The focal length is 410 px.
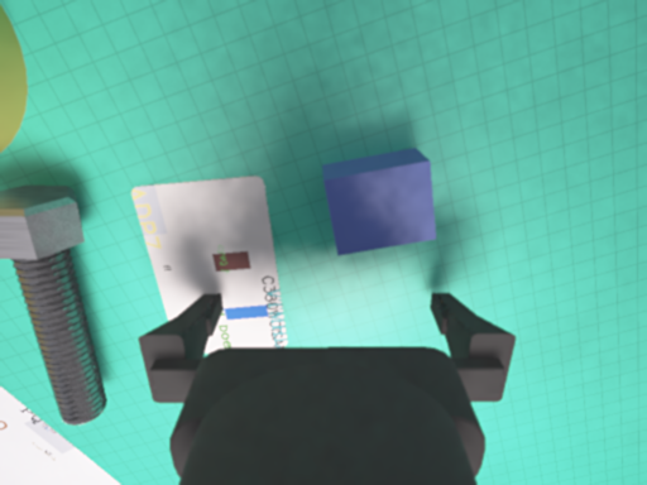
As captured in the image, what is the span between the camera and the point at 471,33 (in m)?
0.148

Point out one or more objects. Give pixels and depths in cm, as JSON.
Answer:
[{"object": "bolt", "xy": [53, 293], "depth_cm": 16.2}, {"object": "card", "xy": [216, 254], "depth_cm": 18.1}, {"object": "block", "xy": [380, 201], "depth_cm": 15.0}]

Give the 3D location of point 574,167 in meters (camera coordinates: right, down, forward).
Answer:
(0.103, -0.031, 0.169)

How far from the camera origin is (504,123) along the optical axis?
0.161m

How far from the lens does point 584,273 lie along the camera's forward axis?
0.190 metres

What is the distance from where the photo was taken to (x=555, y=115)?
0.160 m

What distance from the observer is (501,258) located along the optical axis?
186 millimetres

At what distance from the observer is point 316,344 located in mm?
203

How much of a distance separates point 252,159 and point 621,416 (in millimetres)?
241

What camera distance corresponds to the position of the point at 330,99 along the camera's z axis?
0.156 metres

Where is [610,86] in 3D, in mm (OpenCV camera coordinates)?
(109, -59, 156)

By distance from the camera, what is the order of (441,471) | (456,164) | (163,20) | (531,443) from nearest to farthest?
1. (441,471)
2. (163,20)
3. (456,164)
4. (531,443)

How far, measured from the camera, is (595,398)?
0.732 ft

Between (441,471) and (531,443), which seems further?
(531,443)

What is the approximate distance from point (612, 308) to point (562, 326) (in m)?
0.024

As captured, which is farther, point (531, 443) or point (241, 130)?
point (531, 443)

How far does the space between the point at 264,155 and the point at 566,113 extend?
0.119 metres

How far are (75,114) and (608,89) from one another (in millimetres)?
202
